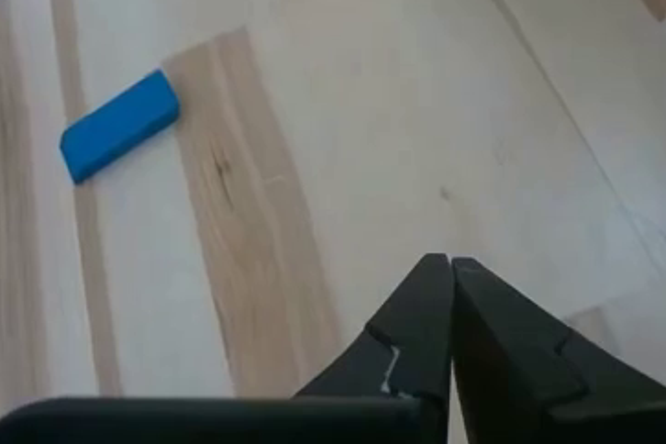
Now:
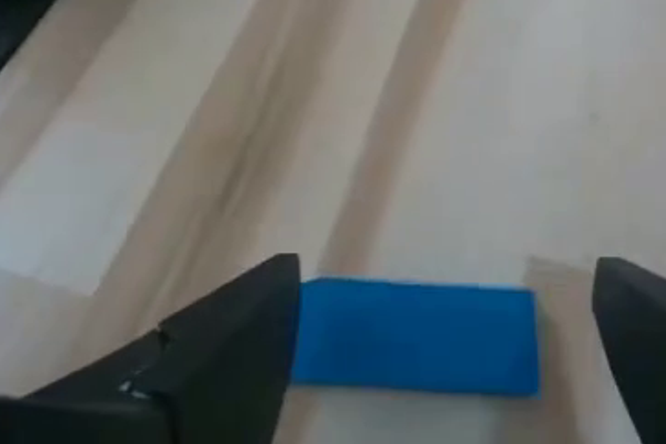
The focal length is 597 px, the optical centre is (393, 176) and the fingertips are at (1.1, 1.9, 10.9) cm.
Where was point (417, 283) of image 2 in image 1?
[107, 100]
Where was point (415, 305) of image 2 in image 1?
[111, 109]
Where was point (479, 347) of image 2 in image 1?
[148, 108]
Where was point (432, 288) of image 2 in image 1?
[115, 98]
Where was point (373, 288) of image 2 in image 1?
[92, 116]
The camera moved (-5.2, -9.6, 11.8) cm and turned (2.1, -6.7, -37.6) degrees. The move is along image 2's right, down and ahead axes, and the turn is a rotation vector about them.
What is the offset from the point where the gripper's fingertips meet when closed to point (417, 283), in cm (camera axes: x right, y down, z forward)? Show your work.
Match in image 1: (107, 100)
Lens distortion: small
Corrected for the turn = (107, 100) rotated by (-2.1, 6.7, 37.6) degrees = (278, -6)
Shift in y = -6 - 283 = -289 px
Pixels from centre = -6 - 176 = -182 px
Depth = (focal length · move down - pixels from centre · move ahead) / shift = (597 · (-9.6) - (-182) · 11.8) / (-289) = (-5731.2 - (-2147.6)) / (-289) = -3583.6 / (-289) = 12.4 cm
Right of the camera = (x - centre x) · depth / focal length = (417 - 393) · 12.4 / 597 = 0.5 cm
Down from the camera = (y - centre y) · depth / focal length = (283 - 176) · 12.4 / 597 = 2.2 cm
From the fingertips = (right, down, depth) - fingertips = (0.5, 2.2, 12.4) - (1.1, 1.9, 10.9) = (-0.6, 0.3, 1.5) cm
Is that point where the fingertips would close? maybe
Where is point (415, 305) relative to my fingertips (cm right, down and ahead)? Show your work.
Match in image 1: (111, 109)
Lens distortion: small
Corrected for the turn = (111, 109) rotated by (-2.1, 6.7, 37.6) degrees = (276, 3)
Shift in y = 3 - 305 = -302 px
Pixels from centre = 3 - 176 = -173 px
Depth = (focal length · move down - pixels from centre · move ahead) / shift = (597 · (-9.6) - (-173) · 11.8) / (-302) = (-5731.2 - (-2041.4)) / (-302) = -3689.8 / (-302) = 12.2 cm
Right of the camera = (x - centre x) · depth / focal length = (415 - 393) · 12.2 / 597 = 0.4 cm
Down from the camera = (y - centre y) · depth / focal length = (305 - 176) · 12.2 / 597 = 2.6 cm
From the fingertips = (right, down, depth) - fingertips = (0.4, 2.6, 12.2) - (1.1, 1.9, 10.9) = (-0.7, 0.7, 1.3) cm
Is that point where the fingertips would close? maybe
